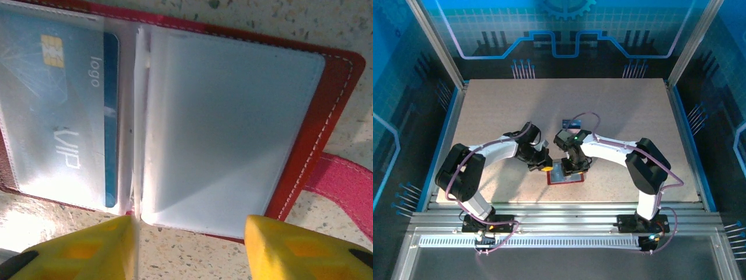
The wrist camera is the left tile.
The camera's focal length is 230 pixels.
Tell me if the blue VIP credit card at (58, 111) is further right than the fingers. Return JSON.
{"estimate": false}

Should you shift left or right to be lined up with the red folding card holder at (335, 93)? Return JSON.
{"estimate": "right"}

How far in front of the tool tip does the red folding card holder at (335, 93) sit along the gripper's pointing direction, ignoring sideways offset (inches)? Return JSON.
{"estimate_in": 0.6}

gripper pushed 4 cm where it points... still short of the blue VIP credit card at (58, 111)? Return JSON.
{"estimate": false}

